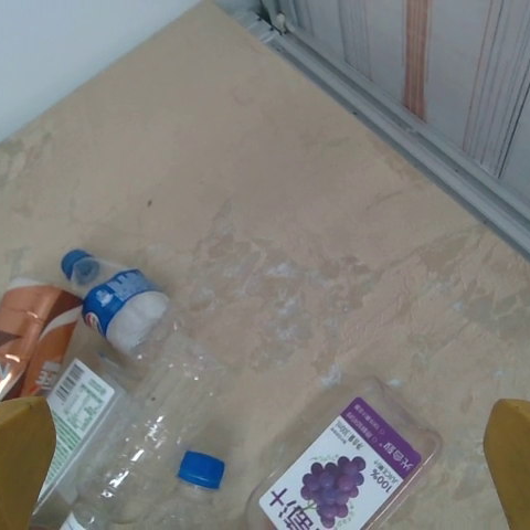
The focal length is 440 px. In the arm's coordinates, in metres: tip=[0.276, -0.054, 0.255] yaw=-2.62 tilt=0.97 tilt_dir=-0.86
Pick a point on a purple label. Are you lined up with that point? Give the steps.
Purple label: at (362, 419)
Spot straight below the gripper: (358, 464)
Error right in the image ≈ 0.005 m
Error up in the image ≈ 0.026 m
Image right, in the arm's axes = (cos(yaw), sin(yaw)) = (cos(-2.62), sin(-2.62)) = (-0.867, -0.498)
Image up, in the arm's axes = (-sin(yaw), cos(yaw)) = (0.498, -0.867)
Move = error right × image right + error up × image up = 0.005 × (-0.867, -0.498) + 0.026 × (0.498, -0.867) = (0.009, -0.025) m
Target = tip + move = (0.276, -0.054) + (0.009, -0.025) = (0.285, -0.079) m
Length of the move = √(0.009² + (-0.025)²) = 0.027 m
Lined up (within 0.02 m)? 0.027 ≥ 0.02, so no
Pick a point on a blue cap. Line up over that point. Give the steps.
Blue cap: at (200, 469)
Spot straight below the gripper: (358, 464)
Error right in the image ≈ -0.105 m
Error up in the image ≈ -0.003 m
Image right, in the arm's axes = (cos(yaw), sin(yaw)) = (cos(-2.62), sin(-2.62)) = (-0.867, -0.498)
Image up, in the arm's axes = (-sin(yaw), cos(yaw)) = (0.498, -0.867)
Move = error right × image right + error up × image up = -0.105 × (-0.867, -0.498) + (-0.003) × (0.498, -0.867) = (0.090, 0.055) m
Target = tip + move = (0.276, -0.054) + (0.090, 0.055) = (0.366, 0.001) m
Length of the move = √(0.090² + 0.055²) = 0.105 m
Lined up already (within 0.02 m)? 0.105 ≥ 0.02, so no
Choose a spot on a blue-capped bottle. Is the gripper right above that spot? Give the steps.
Blue-capped bottle: at (125, 306)
Spot straight below the gripper: (358, 464)
Error right in the image ≈ -0.176 m
Error up in the image ≈ 0.117 m
Image right, in the arm's axes = (cos(yaw), sin(yaw)) = (cos(-2.62), sin(-2.62)) = (-0.867, -0.498)
Image up, in the arm's axes = (-sin(yaw), cos(yaw)) = (0.498, -0.867)
Move = error right × image right + error up × image up = -0.176 × (-0.867, -0.498) + 0.117 × (0.498, -0.867) = (0.211, -0.014) m
Target = tip + move = (0.276, -0.054) + (0.211, -0.014) = (0.487, -0.068) m
Length of the move = √(0.211² + (-0.014)²) = 0.211 m
Lined up (within 0.02 m)? 0.211 ≥ 0.02, so no
